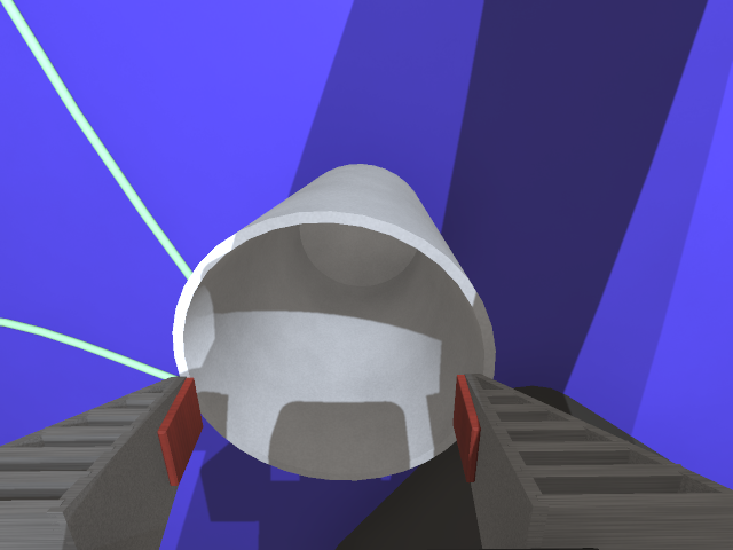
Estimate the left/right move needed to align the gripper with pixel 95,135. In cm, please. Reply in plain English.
I need to move sideways to line up with pixel 95,135, and the move is 11.3 centimeters left.
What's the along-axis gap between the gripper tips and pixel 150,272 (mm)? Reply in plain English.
For the fingertips to be even with pixel 150,272, the arm must advance 137 millimeters.
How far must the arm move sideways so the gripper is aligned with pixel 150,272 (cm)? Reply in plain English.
Taken left-right from the claw, pixel 150,272 is located 10.3 centimeters left.
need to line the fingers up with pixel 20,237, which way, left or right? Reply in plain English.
Relative to the end effector, pixel 20,237 falls on the left.
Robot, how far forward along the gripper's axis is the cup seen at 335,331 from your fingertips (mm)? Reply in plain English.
The axial distance from the jaws to the cup seen at 335,331 is 89 millimeters.
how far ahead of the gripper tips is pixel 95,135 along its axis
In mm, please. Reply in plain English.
Only counting the approach direction, pixel 95,135 is forward of the fingertip plane by 134 millimeters.
